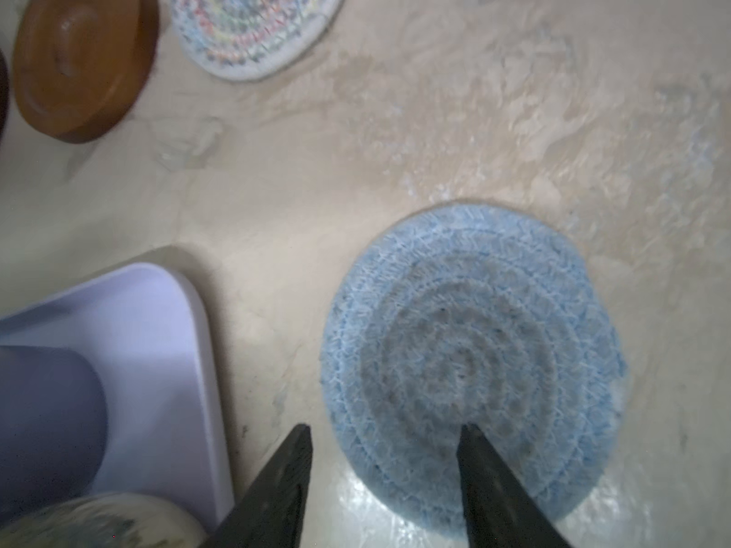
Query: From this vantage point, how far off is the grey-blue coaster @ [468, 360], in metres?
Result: 0.109 m
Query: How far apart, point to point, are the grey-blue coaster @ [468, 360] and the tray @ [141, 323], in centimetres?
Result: 16.0 cm
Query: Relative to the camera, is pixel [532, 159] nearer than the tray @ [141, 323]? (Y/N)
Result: Y
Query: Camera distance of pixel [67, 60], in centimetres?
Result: 19.6 cm
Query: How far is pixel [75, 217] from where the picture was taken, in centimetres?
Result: 19.4 cm
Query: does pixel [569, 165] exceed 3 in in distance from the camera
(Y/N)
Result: Y
